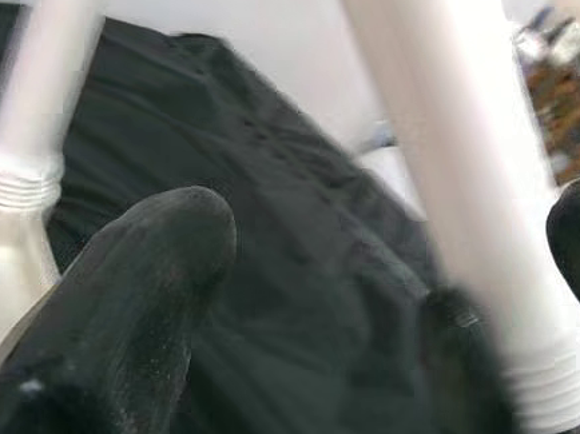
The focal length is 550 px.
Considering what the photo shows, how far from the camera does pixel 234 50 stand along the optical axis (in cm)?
79.2

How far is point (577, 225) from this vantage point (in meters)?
0.09

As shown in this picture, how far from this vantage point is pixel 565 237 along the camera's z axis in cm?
9.2

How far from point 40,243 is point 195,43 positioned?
49.1 cm

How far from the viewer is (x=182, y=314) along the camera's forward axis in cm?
7.9

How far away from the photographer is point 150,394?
7.0cm

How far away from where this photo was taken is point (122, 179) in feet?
1.47

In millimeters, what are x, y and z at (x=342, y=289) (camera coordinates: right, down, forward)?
(45, 61, 469)

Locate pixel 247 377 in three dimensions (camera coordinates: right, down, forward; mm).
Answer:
(-26, 101, 356)

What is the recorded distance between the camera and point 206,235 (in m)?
0.09

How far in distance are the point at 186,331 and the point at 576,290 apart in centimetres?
6.5

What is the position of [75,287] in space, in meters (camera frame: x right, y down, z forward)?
(-0.025, 0.008, 0.068)

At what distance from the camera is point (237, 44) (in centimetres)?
78.4

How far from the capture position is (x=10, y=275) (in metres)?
0.32
